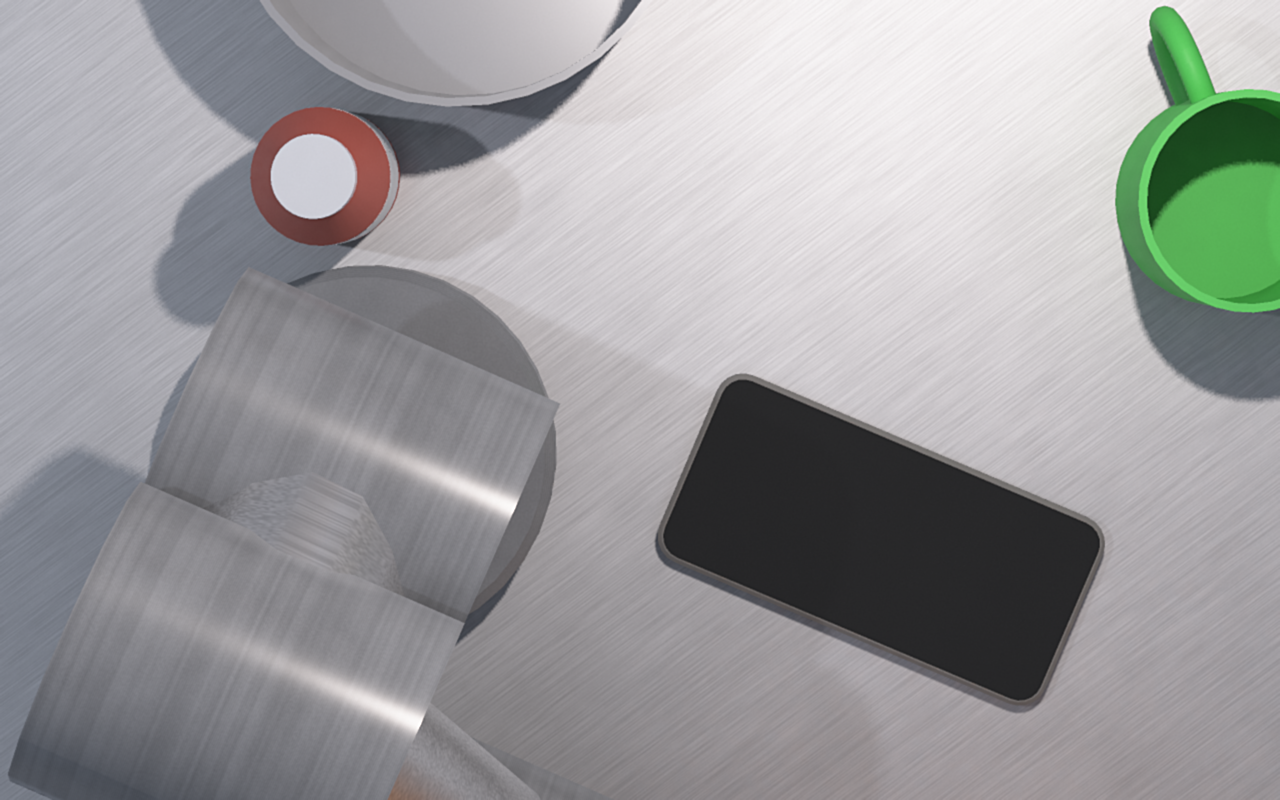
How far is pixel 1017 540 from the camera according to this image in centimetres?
193.0

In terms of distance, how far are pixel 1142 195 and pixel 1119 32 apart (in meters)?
0.111

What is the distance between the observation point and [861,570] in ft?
6.334

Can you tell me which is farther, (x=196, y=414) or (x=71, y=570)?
(x=71, y=570)

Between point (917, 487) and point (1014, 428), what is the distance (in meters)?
0.044

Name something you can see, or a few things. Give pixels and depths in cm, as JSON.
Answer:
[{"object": "phone", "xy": [881, 539], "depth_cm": 193.0}, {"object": "bottle", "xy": [324, 176], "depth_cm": 181.3}]

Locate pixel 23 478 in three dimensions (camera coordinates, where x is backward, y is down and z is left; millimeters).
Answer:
(-1938, 30, 234)

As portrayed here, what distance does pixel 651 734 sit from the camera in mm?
1942

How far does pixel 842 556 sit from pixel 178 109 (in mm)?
303

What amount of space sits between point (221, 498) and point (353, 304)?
21.0 centimetres

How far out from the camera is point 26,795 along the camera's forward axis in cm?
194.3

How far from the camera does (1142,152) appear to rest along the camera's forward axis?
6.126 ft

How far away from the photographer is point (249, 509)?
1.693 meters

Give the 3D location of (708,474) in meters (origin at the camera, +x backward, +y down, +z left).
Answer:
(-1.929, 0.028, -0.026)

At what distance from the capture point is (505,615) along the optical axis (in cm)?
194.0

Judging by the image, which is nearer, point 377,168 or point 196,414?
point 196,414

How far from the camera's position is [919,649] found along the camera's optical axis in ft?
6.338
